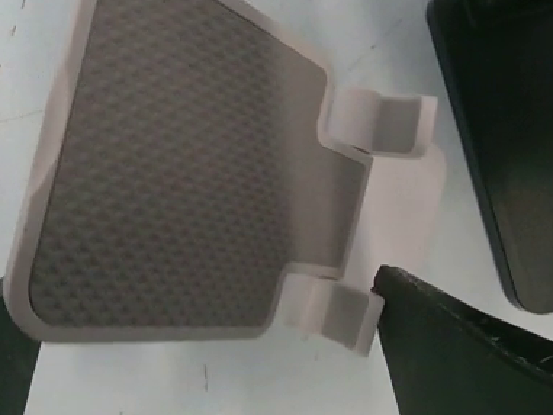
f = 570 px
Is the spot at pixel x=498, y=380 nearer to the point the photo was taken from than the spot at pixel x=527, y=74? yes
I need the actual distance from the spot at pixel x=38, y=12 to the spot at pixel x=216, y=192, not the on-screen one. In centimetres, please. roughly 13.6 centimeters
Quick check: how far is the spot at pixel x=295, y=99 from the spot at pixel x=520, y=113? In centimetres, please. roughly 10.9 centimeters
